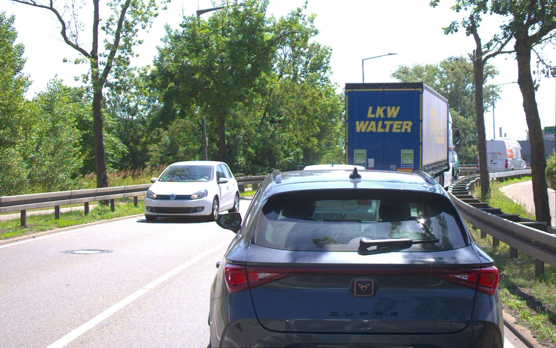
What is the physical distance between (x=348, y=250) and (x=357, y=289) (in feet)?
0.84

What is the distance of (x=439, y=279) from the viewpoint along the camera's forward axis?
5.01m

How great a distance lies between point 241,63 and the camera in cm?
3870

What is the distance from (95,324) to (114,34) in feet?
63.6

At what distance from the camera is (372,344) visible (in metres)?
4.96

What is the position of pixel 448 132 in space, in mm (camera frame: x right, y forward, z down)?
(6921, 39774, -1500)

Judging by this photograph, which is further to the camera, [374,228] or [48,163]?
[48,163]

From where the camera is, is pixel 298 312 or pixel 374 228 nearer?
pixel 298 312

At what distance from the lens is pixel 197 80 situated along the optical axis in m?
38.0

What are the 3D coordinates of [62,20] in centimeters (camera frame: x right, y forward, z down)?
(-604, 2809, -422)

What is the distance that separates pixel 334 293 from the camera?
16.6 ft

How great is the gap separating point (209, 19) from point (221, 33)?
0.85m

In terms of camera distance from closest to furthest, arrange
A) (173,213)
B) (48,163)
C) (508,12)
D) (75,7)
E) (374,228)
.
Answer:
(374,228) → (508,12) → (173,213) → (75,7) → (48,163)

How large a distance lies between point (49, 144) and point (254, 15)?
9.42m

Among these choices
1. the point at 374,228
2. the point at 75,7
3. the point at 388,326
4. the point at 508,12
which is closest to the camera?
the point at 388,326

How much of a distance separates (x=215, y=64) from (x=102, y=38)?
9.81 metres

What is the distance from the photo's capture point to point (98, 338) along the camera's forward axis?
852 centimetres

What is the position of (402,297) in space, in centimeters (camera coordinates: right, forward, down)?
(64, 503, 64)

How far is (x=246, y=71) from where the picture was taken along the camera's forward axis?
39.0 meters

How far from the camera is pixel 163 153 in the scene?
5484 cm

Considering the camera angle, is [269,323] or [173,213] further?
[173,213]

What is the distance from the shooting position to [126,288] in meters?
11.7

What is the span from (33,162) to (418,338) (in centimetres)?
2912
